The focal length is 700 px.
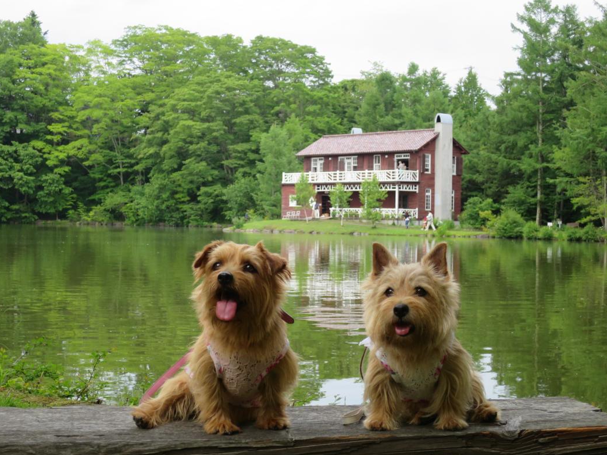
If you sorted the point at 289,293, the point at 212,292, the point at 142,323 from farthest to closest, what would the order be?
the point at 289,293, the point at 142,323, the point at 212,292

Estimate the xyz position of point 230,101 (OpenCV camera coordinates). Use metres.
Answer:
(-5.90, -10.19, 56.80)

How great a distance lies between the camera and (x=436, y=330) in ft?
9.94

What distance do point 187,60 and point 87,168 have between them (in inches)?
513

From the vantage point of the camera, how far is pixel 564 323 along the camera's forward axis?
36.3ft

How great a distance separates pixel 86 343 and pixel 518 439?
685 cm

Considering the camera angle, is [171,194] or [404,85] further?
[404,85]

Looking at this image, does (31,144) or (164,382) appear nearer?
(164,382)

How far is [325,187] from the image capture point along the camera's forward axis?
52.6 metres

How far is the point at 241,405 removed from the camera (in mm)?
3214

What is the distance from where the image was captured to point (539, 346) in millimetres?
9354

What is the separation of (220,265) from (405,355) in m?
0.89

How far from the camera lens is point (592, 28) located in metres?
38.6

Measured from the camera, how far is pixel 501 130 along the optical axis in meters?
46.4

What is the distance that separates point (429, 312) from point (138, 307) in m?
9.62

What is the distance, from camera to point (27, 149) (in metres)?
56.6

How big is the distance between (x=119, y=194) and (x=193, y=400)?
57150mm

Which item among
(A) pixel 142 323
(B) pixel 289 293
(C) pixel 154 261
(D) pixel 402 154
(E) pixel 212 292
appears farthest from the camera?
(D) pixel 402 154

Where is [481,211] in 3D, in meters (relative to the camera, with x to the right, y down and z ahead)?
(10.74, -0.95, 42.54)

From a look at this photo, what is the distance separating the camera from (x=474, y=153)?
51.5 metres

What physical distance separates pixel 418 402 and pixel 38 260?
742 inches

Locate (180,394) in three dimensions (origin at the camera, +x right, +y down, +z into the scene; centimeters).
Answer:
(-57, 78, 327)

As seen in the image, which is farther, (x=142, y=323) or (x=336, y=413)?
(x=142, y=323)
